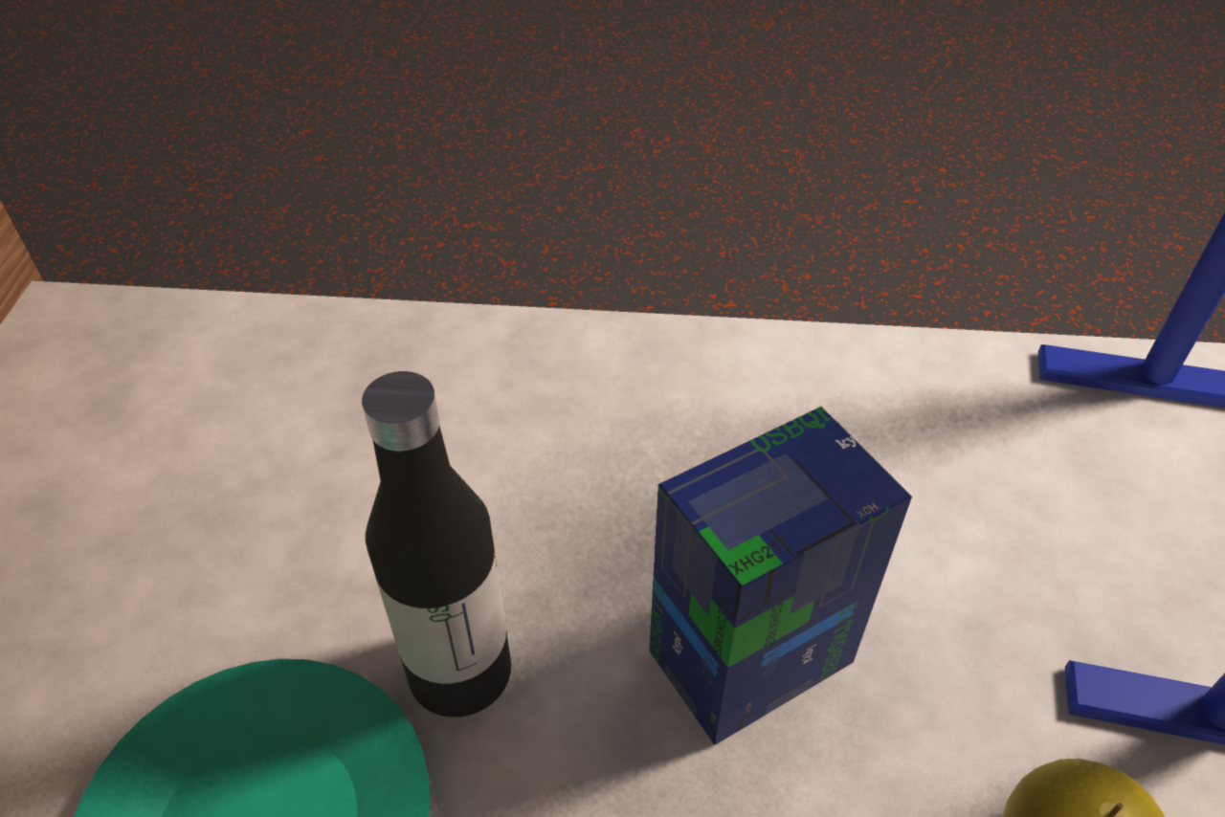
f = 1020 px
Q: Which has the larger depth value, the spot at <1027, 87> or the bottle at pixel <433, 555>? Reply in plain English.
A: Looking at the spot at <1027, 87> and the bottle at pixel <433, 555>, the one further back is the spot at <1027, 87>.
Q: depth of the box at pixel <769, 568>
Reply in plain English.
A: The z-distance from the camera to the box at pixel <769, 568> is 44.9 centimetres.
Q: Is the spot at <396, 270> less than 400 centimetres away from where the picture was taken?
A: yes
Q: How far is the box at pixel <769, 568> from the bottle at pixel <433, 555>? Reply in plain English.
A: The vector from the box at pixel <769, 568> to the bottle at pixel <433, 555> has a length of 15.2 centimetres.
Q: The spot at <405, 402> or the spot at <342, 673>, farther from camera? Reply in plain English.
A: Checking the spot at <405, 402> against the spot at <342, 673>, the farther from the camera turns out to be the spot at <342, 673>.
